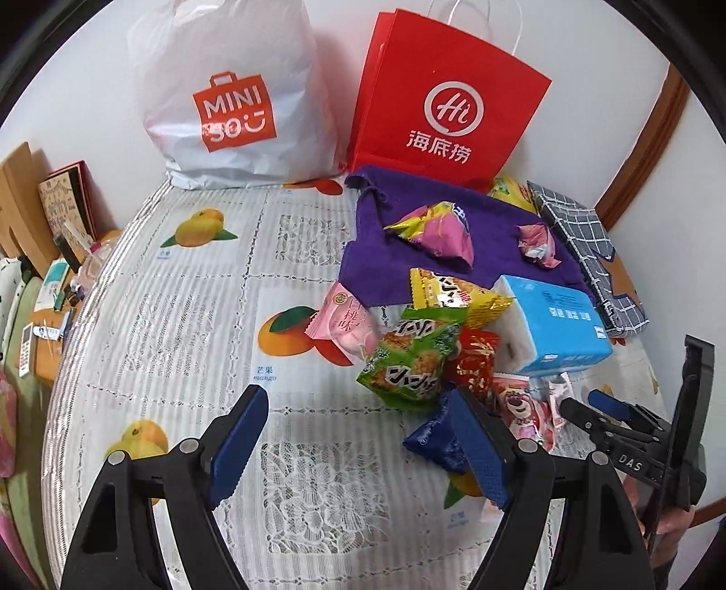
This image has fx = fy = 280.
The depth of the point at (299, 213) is 30 centimetres.
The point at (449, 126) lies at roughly 30 centimetres from the camera.
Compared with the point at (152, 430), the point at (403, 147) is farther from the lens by 19 centimetres.
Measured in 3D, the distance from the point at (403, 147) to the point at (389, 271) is 23 centimetres.
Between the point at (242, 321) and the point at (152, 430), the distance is 11 centimetres.
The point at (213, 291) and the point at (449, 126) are 35 centimetres apart.
